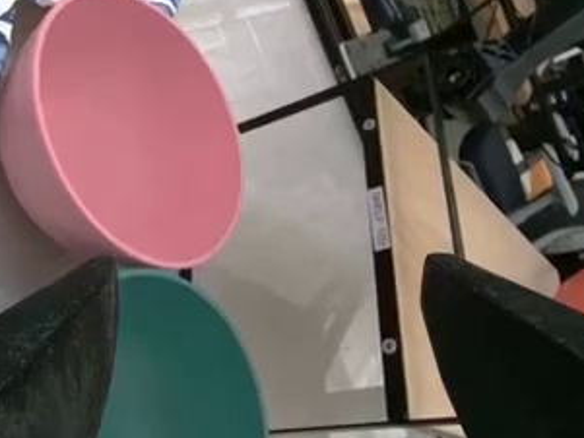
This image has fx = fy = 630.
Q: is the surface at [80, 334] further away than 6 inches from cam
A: Nope.
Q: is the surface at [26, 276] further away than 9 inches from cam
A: Yep.
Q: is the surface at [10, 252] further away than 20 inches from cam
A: Nope.
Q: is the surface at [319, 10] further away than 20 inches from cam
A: Yep.
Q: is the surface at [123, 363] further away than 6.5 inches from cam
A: Yep.
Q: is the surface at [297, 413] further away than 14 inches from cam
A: Yep.
